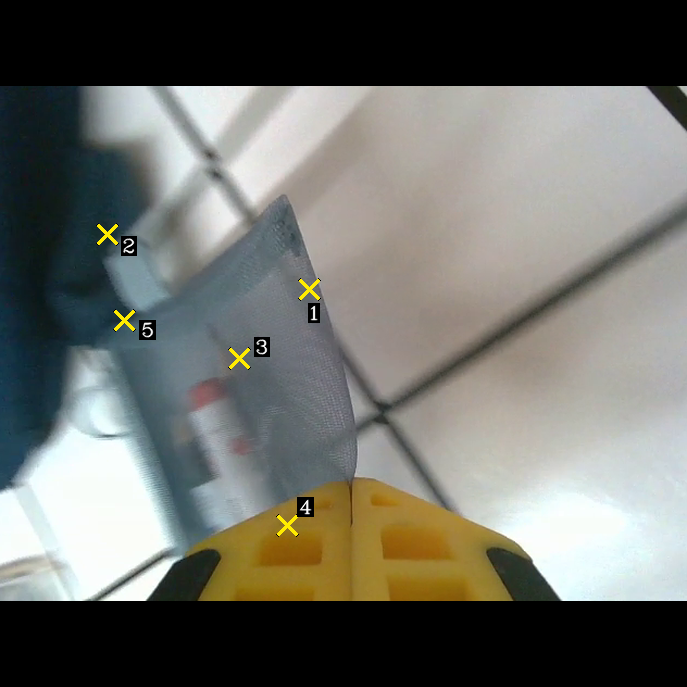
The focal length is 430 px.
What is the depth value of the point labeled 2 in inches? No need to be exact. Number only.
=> 6
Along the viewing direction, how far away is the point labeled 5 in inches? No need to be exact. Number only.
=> 6
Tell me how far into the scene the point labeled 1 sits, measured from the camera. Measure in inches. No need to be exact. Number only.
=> 5
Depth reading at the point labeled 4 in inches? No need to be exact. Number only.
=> 3
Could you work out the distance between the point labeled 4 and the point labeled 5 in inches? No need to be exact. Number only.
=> 5
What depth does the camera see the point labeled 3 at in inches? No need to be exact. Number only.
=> 6
